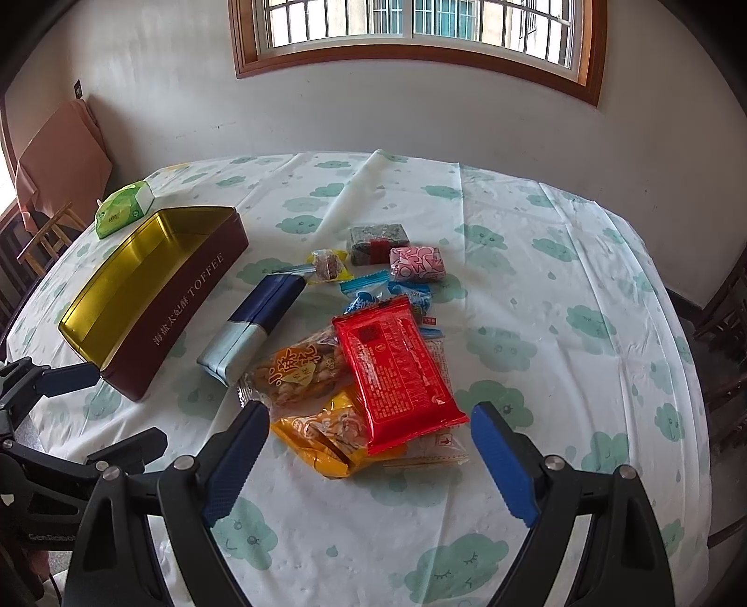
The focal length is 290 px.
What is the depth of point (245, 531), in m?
0.14
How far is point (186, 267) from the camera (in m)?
0.23
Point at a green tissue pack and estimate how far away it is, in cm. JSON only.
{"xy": [133, 209], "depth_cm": 39.7}
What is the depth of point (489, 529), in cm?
14.0
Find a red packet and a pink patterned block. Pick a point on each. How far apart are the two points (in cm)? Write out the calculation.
Red packet: pixel (408, 401), depth: about 16.6 cm
Pink patterned block: pixel (416, 264), depth: about 25.6 cm
Difference in the image plane: about 10.2 cm
Depth difference = 25.6 - 16.6 = 9.0 cm
Distance = sqrt(difference in the image plane^2 + depth difference^2) = sqrt(10.2^2 + 9.0^2) = 13.6 cm
